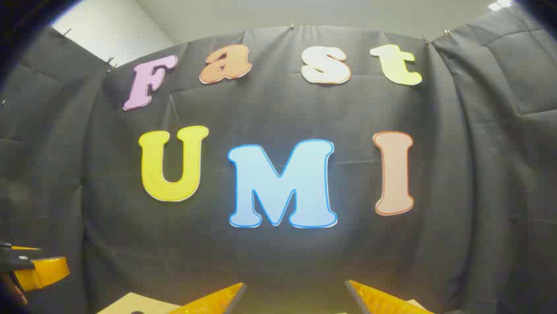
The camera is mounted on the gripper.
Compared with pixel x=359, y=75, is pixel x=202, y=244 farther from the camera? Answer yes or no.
No
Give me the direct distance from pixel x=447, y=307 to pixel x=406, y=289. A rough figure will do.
~257 mm
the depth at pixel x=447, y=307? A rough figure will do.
~422 mm
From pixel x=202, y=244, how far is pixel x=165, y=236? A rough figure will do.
~150 mm
